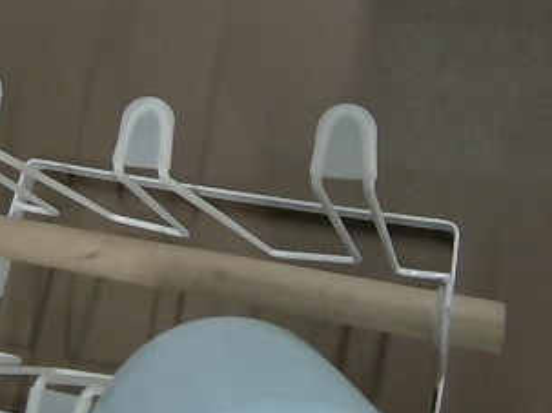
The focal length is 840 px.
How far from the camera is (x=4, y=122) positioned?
0.449 meters

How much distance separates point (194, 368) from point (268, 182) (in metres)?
0.243

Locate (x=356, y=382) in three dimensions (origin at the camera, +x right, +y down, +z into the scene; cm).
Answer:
(3.5, 7.9, 39.3)

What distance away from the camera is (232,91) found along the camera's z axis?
435mm

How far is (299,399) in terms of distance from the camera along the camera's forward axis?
160mm

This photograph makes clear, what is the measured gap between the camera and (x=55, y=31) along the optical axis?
458mm

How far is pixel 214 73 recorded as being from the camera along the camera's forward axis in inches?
17.27

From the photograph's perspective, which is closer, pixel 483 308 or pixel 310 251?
pixel 483 308

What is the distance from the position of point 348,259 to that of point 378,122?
0.070 m

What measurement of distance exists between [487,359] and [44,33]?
284mm

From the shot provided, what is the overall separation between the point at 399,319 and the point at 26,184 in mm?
264

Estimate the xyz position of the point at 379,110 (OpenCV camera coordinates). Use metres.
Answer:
(0.051, -0.048, 0.423)

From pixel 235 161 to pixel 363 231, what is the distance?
7.2 centimetres

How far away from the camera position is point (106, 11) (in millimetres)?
456

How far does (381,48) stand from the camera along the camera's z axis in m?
0.430

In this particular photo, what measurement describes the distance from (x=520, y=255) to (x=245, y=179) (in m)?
0.132

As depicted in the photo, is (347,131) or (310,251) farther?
(310,251)

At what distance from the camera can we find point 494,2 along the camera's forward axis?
42.7 cm

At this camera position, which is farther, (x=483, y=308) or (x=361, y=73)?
(x=361, y=73)

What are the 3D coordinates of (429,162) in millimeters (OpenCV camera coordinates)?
(73, -21, 413)

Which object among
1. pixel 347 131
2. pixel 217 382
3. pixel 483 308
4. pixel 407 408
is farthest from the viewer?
pixel 407 408

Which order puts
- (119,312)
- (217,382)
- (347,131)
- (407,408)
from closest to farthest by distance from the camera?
(217,382) < (347,131) < (407,408) < (119,312)

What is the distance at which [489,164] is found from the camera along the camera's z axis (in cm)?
41.0
